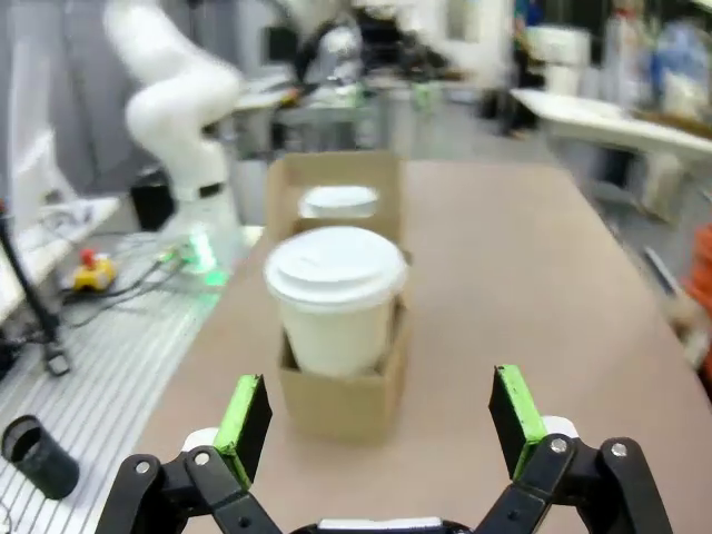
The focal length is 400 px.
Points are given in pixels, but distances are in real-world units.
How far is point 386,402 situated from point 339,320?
0.309 ft

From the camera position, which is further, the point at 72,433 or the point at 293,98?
the point at 293,98

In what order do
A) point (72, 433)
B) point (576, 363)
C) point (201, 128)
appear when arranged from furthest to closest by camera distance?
point (201, 128), point (72, 433), point (576, 363)

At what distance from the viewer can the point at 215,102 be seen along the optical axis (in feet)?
2.253

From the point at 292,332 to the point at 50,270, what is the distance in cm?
81.3

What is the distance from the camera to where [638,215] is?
264.5 centimetres

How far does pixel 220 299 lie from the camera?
1.692ft

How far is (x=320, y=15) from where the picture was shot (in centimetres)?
52.0

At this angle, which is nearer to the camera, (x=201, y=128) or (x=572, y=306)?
(x=572, y=306)

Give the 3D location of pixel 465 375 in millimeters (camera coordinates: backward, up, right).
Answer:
(-387, -98, 109)

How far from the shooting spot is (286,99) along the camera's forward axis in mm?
2199

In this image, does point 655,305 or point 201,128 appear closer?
point 655,305

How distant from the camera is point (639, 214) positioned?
2663 mm

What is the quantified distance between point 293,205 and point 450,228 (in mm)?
379

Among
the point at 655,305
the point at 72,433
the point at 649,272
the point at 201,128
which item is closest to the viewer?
the point at 655,305

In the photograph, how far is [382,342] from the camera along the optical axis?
11.46 inches

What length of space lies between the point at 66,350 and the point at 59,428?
7.66 inches

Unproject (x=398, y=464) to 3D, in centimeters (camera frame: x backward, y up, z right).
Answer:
(-31.4, -15.6, 3.5)

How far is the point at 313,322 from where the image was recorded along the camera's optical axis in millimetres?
254

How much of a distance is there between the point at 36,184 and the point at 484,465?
924 mm

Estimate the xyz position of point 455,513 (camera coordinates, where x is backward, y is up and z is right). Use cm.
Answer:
(-27.2, -18.3, 7.7)

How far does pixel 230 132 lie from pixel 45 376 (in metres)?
1.908

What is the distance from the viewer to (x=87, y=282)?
747mm
